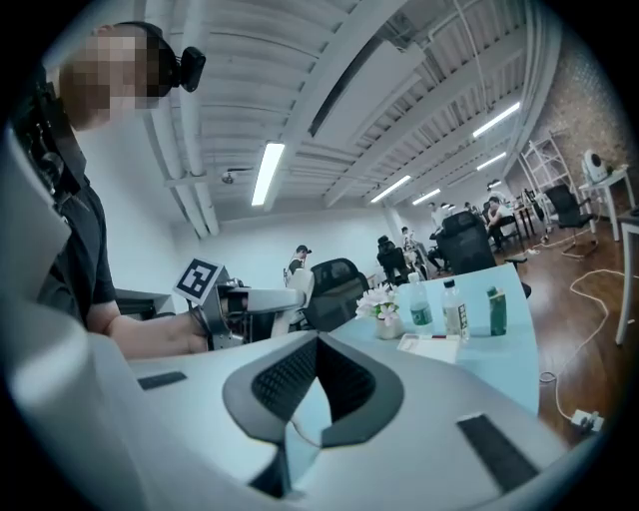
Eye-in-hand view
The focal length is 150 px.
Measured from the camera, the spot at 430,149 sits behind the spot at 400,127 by 0.9 meters.
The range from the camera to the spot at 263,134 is 1.7 meters.
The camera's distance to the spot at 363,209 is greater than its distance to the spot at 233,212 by 1.6 meters.
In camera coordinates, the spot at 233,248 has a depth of 2.7 meters.
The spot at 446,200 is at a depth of 4.2 meters.
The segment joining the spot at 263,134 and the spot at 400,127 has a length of 2.2 meters.
